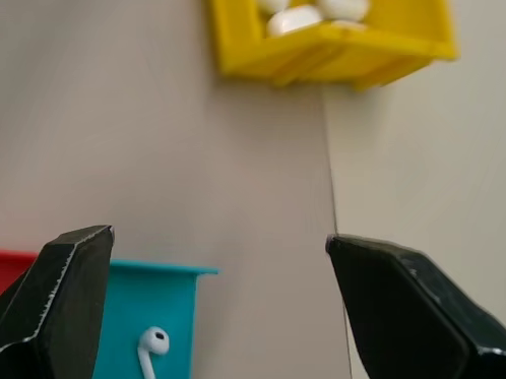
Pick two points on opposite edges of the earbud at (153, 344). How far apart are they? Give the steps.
Actual size: about 2.6 cm
Opposite edges: (142, 371), (161, 328)
Size in pixels = sqrt((161 - 142)^2 + (371 - 328)^2) = 47 px
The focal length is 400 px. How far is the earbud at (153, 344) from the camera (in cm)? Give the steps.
Depth = focal length * actual size / size in pixels = 400 * 2.6 / 47 = 22.1 cm
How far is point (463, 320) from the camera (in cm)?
6.0
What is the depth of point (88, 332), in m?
0.08
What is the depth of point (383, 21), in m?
0.33
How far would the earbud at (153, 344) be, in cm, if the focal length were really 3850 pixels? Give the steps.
Depth = focal length * actual size / size in pixels = 3850 * 2.6 / 47 = 213.0 cm
